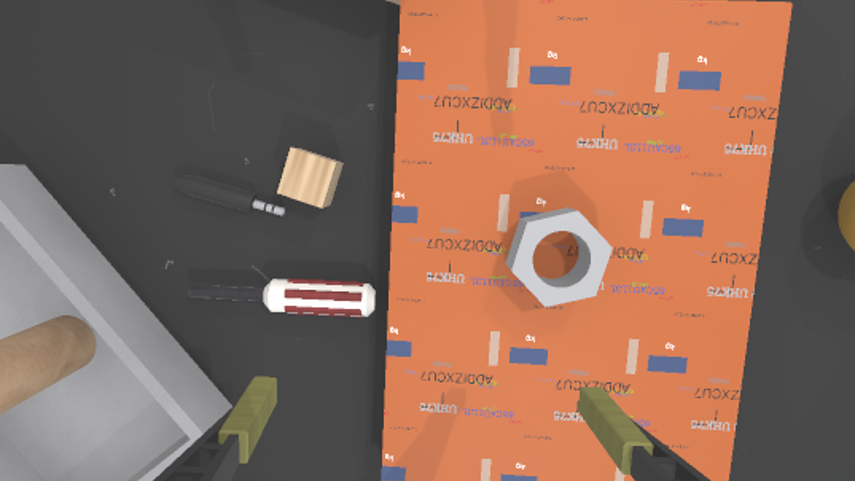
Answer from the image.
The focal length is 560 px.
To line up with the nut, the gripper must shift right.
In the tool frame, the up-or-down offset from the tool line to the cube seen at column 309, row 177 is 2.0 in up.
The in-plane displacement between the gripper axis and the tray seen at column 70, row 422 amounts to 6.4 in to the left and 2.6 in down.
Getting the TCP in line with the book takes 3.5 in to the right and 2.0 in up.
